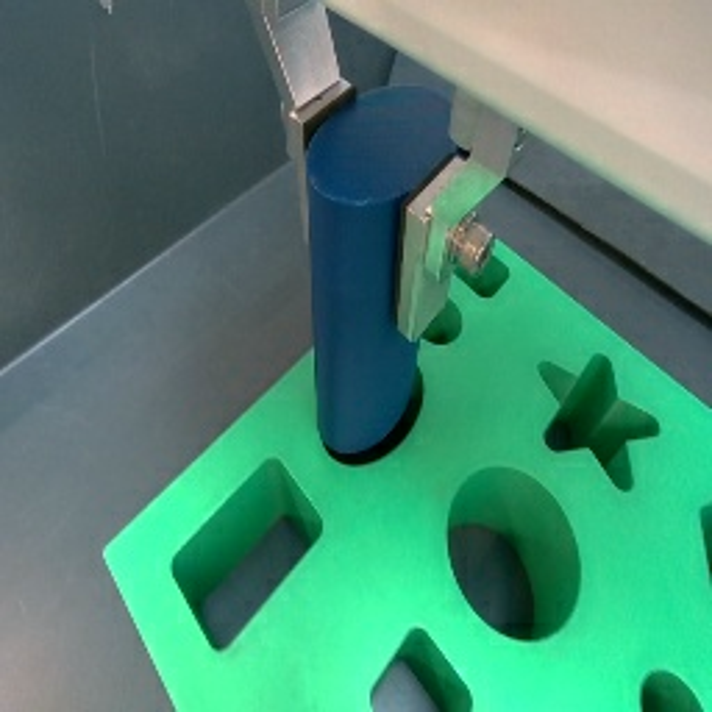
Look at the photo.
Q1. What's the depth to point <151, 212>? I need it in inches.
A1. The depth is 11.7 inches.

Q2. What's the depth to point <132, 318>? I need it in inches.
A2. The depth is 11.2 inches.

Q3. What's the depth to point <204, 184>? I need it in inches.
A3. The depth is 12.5 inches.

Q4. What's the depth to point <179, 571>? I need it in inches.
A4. The depth is 6.8 inches.

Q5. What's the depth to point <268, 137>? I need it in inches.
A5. The depth is 13.5 inches.

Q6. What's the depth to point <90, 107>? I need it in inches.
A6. The depth is 9.8 inches.

